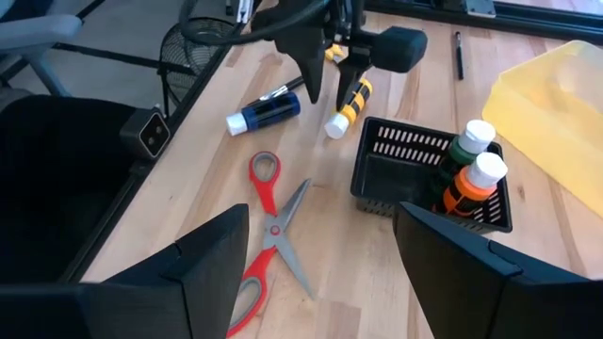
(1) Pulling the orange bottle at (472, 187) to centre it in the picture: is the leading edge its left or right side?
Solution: Left
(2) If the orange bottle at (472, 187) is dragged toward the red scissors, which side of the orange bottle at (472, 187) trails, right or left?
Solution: Right
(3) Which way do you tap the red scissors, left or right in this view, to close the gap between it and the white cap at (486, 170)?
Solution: Right
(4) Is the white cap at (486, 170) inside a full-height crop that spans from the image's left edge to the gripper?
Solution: No
